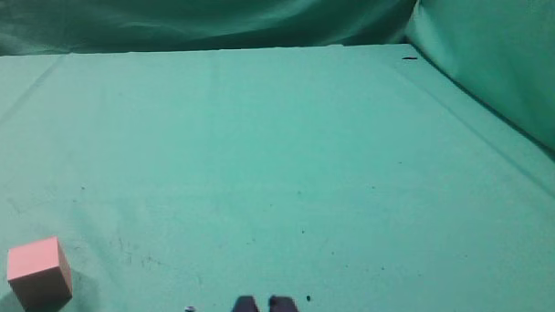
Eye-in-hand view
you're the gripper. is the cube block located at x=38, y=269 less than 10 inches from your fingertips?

Yes

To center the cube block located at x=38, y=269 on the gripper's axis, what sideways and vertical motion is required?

5.4 inches to the left / 3.3 inches down

